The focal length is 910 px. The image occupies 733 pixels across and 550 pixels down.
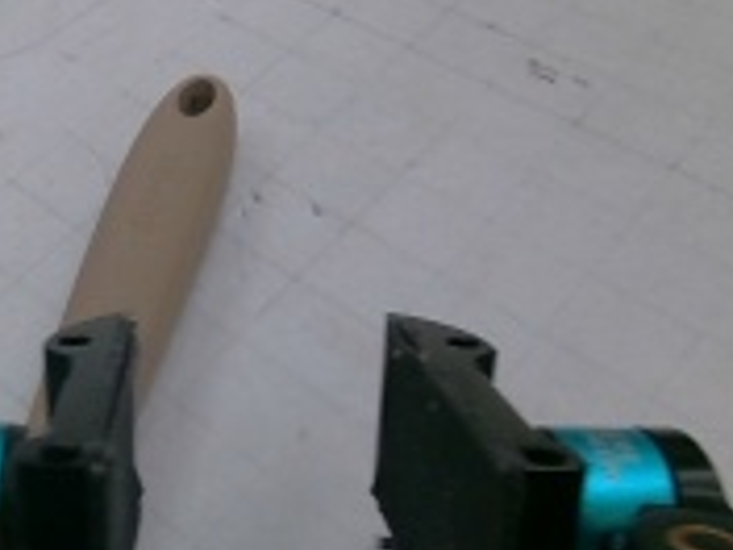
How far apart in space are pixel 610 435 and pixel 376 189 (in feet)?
0.435

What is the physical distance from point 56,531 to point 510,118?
18.4 cm

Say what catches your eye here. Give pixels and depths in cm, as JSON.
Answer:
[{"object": "handle", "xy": [160, 206], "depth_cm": 18.9}]

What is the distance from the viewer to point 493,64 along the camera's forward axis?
0.245m

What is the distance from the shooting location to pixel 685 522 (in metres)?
0.078

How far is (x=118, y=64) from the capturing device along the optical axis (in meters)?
0.236

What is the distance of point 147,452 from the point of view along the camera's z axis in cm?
16.7

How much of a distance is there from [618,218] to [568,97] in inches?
1.54

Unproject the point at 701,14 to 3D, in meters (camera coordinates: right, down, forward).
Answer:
(0.083, -0.066, 0.262)

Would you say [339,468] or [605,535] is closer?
[605,535]

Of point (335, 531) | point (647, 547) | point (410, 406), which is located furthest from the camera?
point (335, 531)

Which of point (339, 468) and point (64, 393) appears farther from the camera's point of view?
point (339, 468)

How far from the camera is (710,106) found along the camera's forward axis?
0.240 metres

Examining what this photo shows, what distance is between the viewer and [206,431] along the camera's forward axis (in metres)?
0.172

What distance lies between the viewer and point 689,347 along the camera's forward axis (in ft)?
0.640

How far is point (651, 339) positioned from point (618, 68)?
3.23 inches

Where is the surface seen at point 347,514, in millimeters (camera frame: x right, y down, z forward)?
(-4, 43, 164)

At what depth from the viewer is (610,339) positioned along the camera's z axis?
0.195 m
